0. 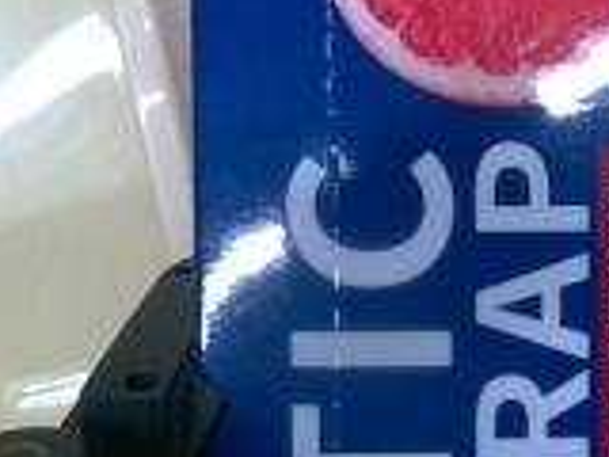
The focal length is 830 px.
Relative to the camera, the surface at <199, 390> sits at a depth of 79 mm.
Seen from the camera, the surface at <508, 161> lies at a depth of 77 mm.
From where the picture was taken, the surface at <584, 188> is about 77 mm away.
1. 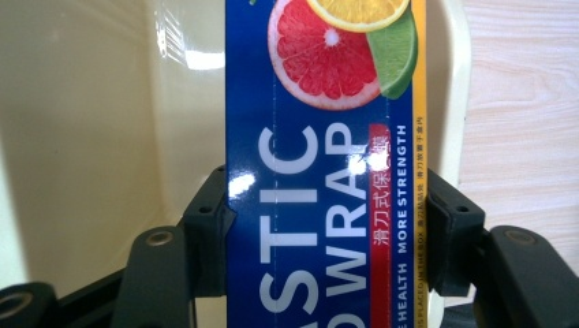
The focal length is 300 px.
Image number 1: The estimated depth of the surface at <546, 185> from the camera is 327 mm.
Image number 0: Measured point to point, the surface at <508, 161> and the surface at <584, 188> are 8 mm apart.
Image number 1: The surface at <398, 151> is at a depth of 79 mm.
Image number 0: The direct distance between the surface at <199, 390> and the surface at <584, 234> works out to 39 mm.
